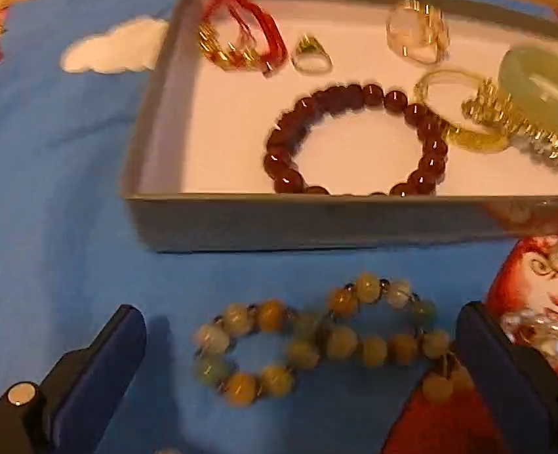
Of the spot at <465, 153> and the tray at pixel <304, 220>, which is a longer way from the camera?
spot at <465, 153>
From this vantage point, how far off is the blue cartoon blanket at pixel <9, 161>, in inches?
6.2
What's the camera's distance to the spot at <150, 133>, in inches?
5.6
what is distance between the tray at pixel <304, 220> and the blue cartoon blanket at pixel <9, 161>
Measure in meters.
0.141
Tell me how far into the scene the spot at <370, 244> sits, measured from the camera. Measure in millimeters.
142
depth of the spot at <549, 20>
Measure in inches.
8.9
